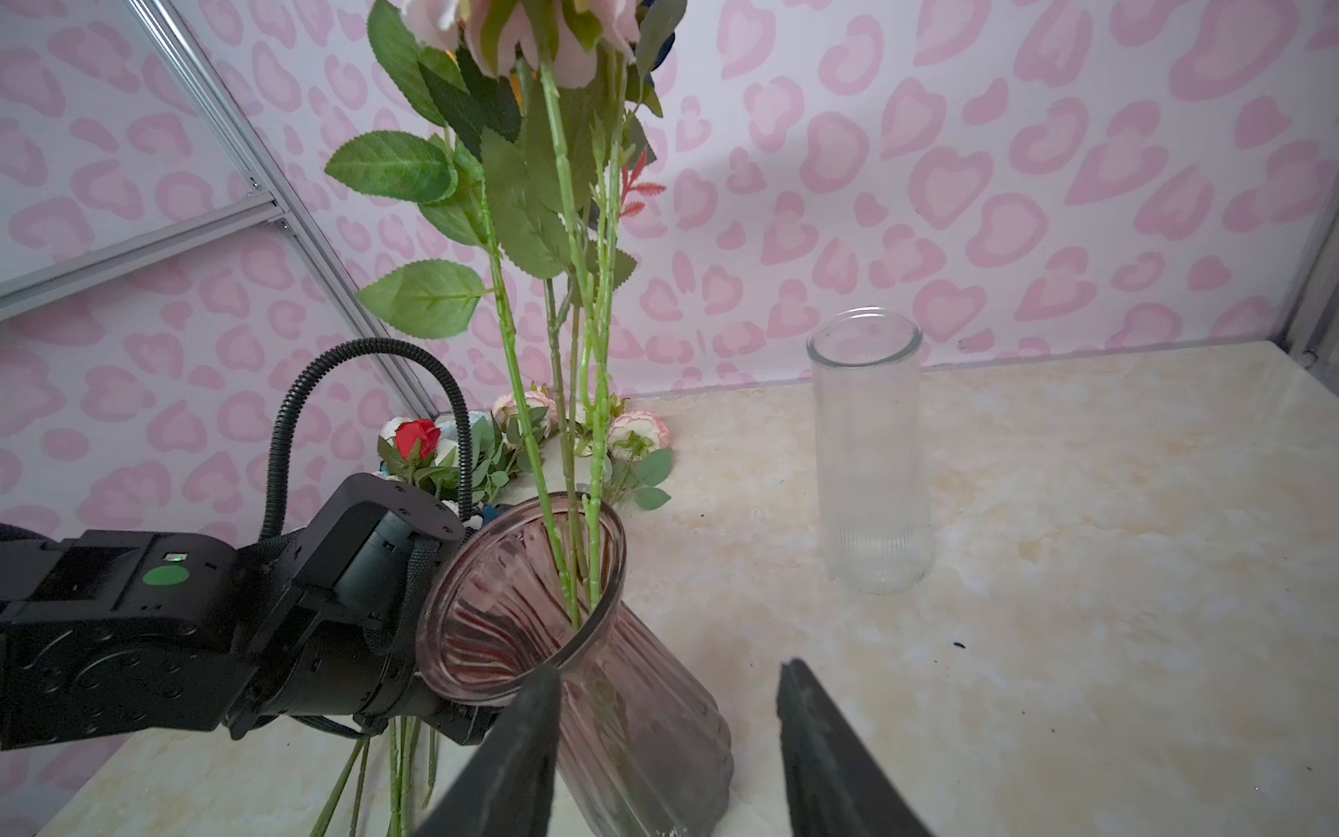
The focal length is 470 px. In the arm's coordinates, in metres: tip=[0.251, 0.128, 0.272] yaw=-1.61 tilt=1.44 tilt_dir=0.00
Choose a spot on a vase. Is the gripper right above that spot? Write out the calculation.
Vase: pixel (644, 734)
Where the gripper would land: below the image
Gap right in the image ≈ -0.055 m
Gap up in the image ≈ 0.059 m
Image right, in the arm's axes = (cos(yaw), sin(yaw)) = (cos(-1.61), sin(-1.61)) = (-0.039, -0.999)
Image up, in the arm's axes = (-sin(yaw), cos(yaw)) = (0.999, -0.039)
Move = gap right · image right + gap up · image up = -0.055 · (-0.039, -0.999) + 0.059 · (0.999, -0.039) = (0.061, 0.053) m
Goal = tip + move = (0.251, 0.128) + (0.061, 0.053) = (0.312, 0.181) m
Length of the move = √(0.061² + 0.053²) = 0.081 m
Lined up (within 0.02 m)? 0.081 ≥ 0.02, so no
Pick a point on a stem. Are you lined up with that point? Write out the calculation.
Stem: pixel (518, 393)
Where the gripper would land: below the image
Gap right in the image ≈ -0.074 m
Gap up in the image ≈ 0.149 m
Image right, in the arm's axes = (cos(yaw), sin(yaw)) = (cos(-1.61), sin(-1.61)) = (-0.039, -0.999)
Image up, in the arm's axes = (-sin(yaw), cos(yaw)) = (0.999, -0.039)
Move = gap right · image right + gap up · image up = -0.074 · (-0.039, -0.999) + 0.149 · (0.999, -0.039) = (0.152, 0.068) m
Goal = tip + move = (0.251, 0.128) + (0.152, 0.068) = (0.403, 0.196) m
Length of the move = √(0.152² + 0.068²) = 0.167 m
Lined up (within 0.02 m)? 0.167 ≥ 0.02, so no
